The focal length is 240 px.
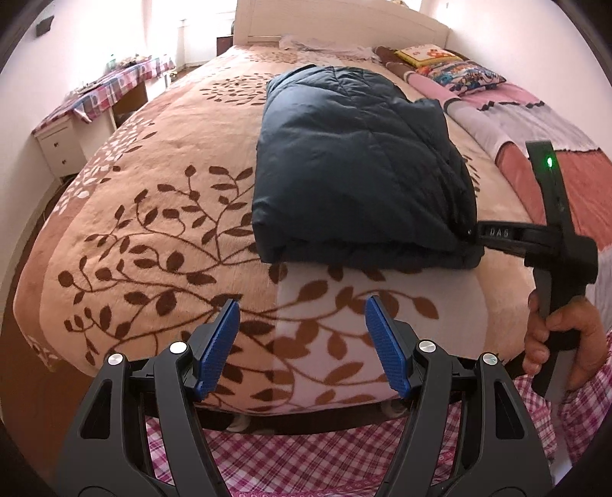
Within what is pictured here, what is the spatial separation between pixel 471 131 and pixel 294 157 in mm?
750

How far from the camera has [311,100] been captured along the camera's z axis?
21.0 cm

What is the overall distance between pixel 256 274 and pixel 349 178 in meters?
0.119

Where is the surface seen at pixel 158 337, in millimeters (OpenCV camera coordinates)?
(-132, 85, 172)

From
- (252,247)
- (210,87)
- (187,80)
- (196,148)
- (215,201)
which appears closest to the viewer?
(252,247)

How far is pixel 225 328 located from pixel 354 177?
5.37 inches

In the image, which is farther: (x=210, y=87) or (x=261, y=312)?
(x=210, y=87)

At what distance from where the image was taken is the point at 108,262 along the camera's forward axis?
0.650 ft

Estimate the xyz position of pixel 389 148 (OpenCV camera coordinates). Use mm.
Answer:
(74, -83, 181)

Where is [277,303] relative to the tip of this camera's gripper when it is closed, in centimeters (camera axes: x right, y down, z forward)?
(-2.2, 1.7, 7.2)

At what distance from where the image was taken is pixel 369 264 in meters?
0.219

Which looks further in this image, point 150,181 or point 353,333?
point 150,181

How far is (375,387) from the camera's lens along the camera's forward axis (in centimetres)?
19.1

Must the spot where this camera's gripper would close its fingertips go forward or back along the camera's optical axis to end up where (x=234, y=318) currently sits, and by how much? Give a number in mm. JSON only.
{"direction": "back", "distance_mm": 23}

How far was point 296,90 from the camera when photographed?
0.238 metres

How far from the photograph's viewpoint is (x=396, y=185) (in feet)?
0.563

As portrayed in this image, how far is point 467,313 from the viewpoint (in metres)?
0.215

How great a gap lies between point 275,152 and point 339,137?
0.184 feet

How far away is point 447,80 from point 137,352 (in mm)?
1325

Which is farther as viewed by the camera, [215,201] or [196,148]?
[196,148]

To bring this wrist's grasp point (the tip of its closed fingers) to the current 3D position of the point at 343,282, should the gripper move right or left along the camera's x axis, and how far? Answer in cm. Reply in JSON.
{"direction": "right", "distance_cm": 3.9}

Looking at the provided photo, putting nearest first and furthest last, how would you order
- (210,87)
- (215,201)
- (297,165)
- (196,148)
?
1. (297,165)
2. (215,201)
3. (196,148)
4. (210,87)

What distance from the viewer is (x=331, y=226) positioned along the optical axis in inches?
6.99

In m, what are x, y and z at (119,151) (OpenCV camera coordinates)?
(-0.372, -0.188, 0.335)

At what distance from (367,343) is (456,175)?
0.616 ft

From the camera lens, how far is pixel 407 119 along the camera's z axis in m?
0.205

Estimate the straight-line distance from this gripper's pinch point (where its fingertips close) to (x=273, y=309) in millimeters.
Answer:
76
